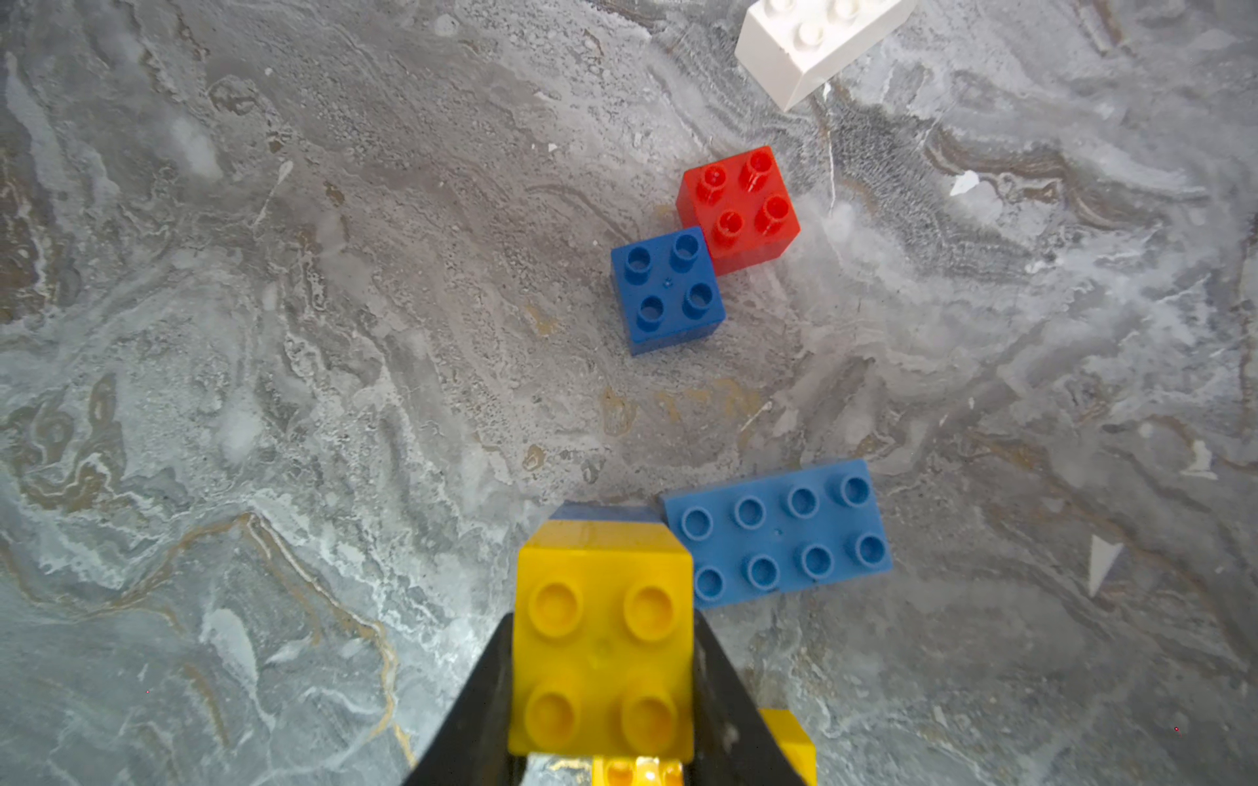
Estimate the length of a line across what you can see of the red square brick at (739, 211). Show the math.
Actual span ≈ 3.2 cm
Edge pixels: (692, 227), (789, 196)
Apparent span = √((789 - 692)² + (227 - 196)²) = 102 px
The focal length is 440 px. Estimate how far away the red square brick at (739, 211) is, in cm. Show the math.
Distance from the camera = focal length × actual span / apparent span = 440 × 3.2 / 102 = 13.8 cm
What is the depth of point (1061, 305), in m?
0.159
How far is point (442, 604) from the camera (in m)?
0.151
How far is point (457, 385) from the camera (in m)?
0.161
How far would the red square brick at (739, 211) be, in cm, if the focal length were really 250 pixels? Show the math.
Distance from the camera = focal length × actual span / apparent span = 250 × 3.2 / 102 = 7.8 cm
